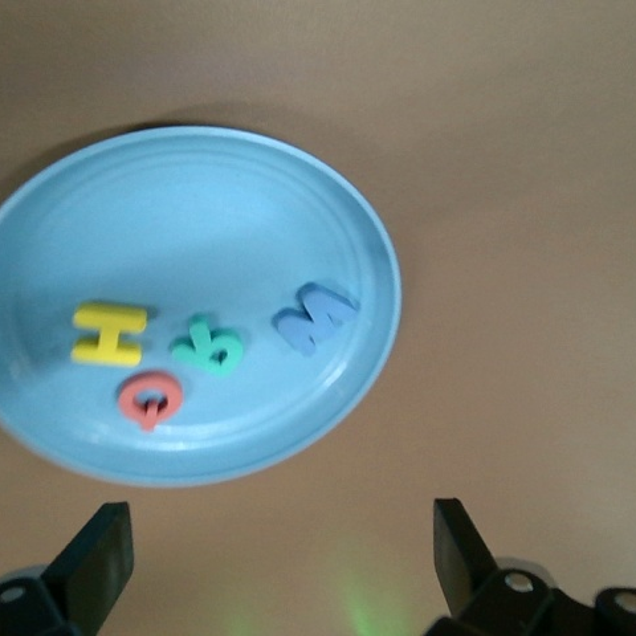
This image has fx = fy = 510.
Along the tool axis, the blue plate @ 329,225 sits beyond the tool tip by 9 cm.
Seen from the wrist camera, the blue plate @ 329,225 sits off the gripper axis vertically, at 9 cm up.
